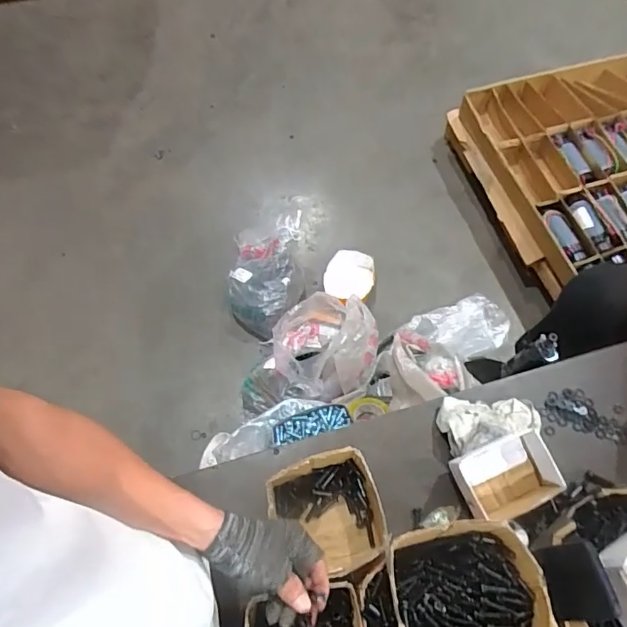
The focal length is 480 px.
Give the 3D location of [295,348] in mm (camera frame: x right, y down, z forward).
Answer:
(-48, 101, 1356)

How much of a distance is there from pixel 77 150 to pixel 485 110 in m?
1.519

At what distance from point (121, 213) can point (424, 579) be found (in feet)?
5.510

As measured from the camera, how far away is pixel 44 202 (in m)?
1.800

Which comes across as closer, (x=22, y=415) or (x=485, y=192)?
(x=22, y=415)

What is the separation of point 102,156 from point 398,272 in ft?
3.903

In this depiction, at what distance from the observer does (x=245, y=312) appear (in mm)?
1476

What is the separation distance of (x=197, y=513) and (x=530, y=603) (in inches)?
14.61

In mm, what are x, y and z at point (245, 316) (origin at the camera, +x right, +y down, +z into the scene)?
(-206, 11, 1491)

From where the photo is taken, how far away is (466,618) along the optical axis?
0.501m

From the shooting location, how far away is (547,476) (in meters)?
0.624

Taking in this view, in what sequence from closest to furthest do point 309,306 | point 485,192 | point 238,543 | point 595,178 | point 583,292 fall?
point 238,543, point 583,292, point 309,306, point 595,178, point 485,192

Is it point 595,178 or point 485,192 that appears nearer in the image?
point 595,178

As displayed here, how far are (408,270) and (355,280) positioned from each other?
186mm

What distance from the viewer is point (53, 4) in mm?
2095

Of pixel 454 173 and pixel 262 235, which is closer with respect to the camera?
pixel 262 235

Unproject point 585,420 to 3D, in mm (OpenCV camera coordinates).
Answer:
(420, 166, 726)

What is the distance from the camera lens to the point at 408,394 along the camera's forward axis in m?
0.993

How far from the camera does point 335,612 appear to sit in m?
0.596

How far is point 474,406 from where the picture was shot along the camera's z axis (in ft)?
2.311

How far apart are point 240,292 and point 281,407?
1.631ft

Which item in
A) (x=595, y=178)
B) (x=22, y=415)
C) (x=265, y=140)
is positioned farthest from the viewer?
(x=265, y=140)

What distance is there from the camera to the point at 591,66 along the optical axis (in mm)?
1819
